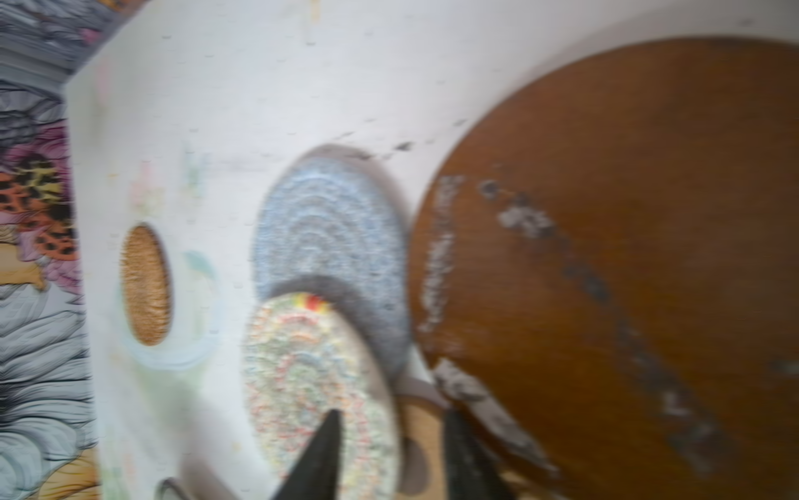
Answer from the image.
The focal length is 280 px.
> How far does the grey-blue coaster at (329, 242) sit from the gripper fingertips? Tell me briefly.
Estimated at 3.0 inches.
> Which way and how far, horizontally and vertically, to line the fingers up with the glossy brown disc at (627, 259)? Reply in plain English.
2.2 inches to the right and 2.3 inches up to line up with the glossy brown disc at (627, 259).
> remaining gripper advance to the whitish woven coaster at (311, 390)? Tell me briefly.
About 1.2 inches along the axis.
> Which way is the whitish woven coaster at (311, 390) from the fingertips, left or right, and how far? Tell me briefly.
Around 1.4 inches to the left.
